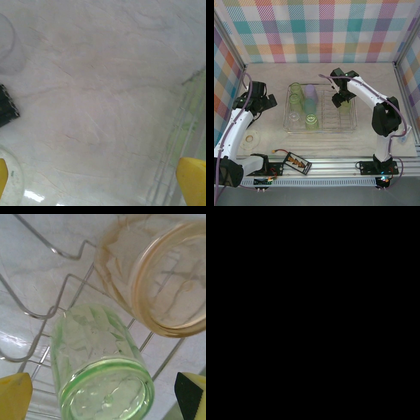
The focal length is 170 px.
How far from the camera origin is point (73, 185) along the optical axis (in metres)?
0.258

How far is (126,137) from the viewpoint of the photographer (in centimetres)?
27.9

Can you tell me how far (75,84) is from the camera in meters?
0.279

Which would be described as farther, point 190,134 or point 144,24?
point 144,24

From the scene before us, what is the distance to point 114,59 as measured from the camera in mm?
294

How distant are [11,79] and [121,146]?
0.210 meters

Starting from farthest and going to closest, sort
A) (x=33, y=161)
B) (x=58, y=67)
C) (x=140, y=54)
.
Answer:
(x=140, y=54)
(x=58, y=67)
(x=33, y=161)

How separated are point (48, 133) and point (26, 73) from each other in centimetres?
10.5

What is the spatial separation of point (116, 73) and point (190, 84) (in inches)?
5.23

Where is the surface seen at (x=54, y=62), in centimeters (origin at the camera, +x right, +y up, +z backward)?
(-8.1, 6.8, -27.8)

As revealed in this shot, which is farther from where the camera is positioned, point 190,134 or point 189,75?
point 189,75

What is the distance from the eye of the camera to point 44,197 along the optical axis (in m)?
0.250

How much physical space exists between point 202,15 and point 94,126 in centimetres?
29.0

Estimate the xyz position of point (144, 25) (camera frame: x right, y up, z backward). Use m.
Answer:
(0.074, 0.141, -0.309)

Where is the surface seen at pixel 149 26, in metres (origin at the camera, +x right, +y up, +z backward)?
(0.083, 0.138, -0.310)

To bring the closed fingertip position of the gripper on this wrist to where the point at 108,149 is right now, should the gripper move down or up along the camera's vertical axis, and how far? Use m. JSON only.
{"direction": "down", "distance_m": 0.039}

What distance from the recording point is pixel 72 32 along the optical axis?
0.289m

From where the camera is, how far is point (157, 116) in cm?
29.1

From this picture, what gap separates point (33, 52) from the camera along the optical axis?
0.275 m

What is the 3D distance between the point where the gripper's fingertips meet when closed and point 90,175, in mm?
189

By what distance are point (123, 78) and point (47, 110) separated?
139 mm

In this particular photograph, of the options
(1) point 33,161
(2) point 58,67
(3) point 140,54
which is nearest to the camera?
(1) point 33,161

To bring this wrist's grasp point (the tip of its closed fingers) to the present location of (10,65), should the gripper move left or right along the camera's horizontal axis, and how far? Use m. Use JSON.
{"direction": "left", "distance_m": 0.118}

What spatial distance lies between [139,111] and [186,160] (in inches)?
7.92

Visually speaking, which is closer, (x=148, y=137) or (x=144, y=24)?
(x=148, y=137)

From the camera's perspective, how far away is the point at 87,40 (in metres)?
0.291

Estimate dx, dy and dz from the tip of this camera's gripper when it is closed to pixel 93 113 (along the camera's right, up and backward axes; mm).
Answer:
(-9, 19, -185)
